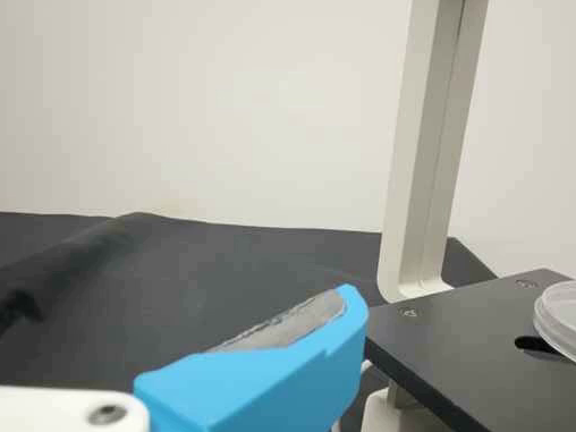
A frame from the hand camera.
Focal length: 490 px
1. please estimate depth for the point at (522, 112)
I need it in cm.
87 cm.
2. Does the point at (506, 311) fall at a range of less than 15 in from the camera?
Yes.
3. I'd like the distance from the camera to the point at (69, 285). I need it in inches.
25 in.
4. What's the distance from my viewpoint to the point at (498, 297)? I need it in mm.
293 mm.
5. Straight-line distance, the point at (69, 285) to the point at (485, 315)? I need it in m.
0.54 m.
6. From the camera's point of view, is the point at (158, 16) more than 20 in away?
Yes.
